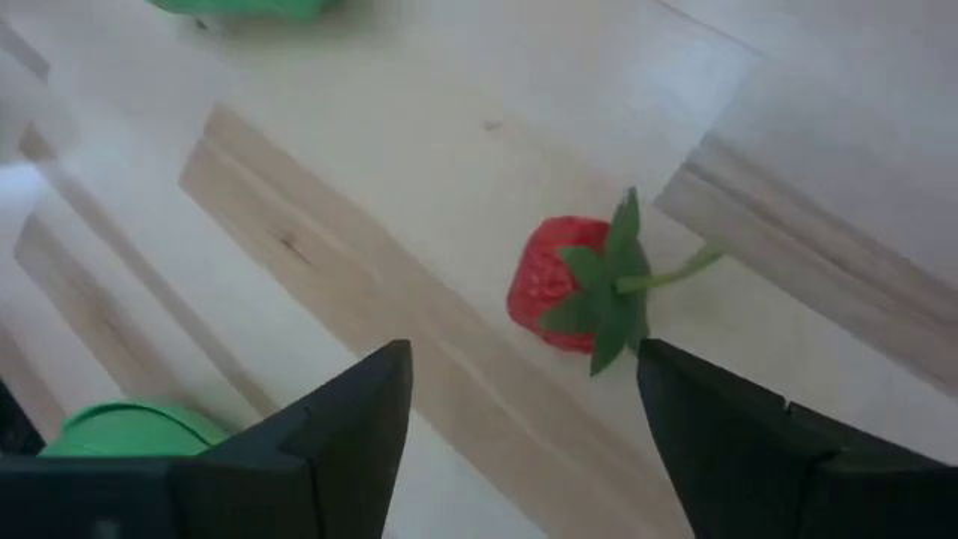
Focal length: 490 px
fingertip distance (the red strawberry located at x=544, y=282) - 17mm
